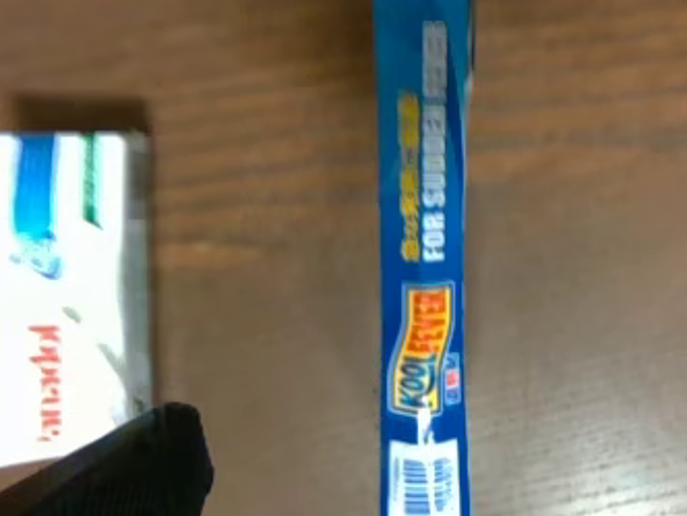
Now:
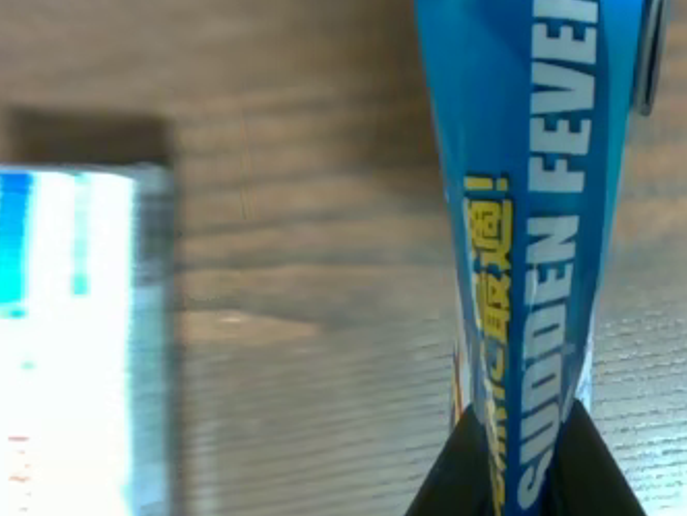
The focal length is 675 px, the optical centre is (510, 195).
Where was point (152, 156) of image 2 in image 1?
[137, 125]
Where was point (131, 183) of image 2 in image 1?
[124, 143]
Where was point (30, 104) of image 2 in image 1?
[32, 90]
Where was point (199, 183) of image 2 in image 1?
[171, 148]
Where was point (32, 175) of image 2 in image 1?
[52, 136]
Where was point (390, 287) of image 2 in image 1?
[316, 218]
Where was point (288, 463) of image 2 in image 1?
[242, 354]
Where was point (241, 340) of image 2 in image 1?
[204, 263]
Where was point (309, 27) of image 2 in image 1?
[252, 32]
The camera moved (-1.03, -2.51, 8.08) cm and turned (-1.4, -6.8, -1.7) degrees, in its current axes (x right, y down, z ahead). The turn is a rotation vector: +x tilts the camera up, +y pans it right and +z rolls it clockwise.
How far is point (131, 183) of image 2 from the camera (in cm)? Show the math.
In image 1: (124, 143)
Lens distortion: small
With the camera's turn undone = (124, 143) rotated by (1.4, 6.8, 1.7) degrees = (225, 120)
Parallax in x = 225 - 131 = 94 px
Pixels from centre = 225 - 510 = -285 px
Depth = (focal length × move right - pixels from centre × move ahead) / parallax = (675 × (-1.03) - (-285) × 8.08) / 94 = (-695.25 - (-2302.8)) / 94 = 1607.55 / 94 = 17.1 cm
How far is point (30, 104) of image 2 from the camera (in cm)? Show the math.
In image 1: (32, 90)
Lens distortion: too large to triangulate
Depth ≈ 19.5 cm
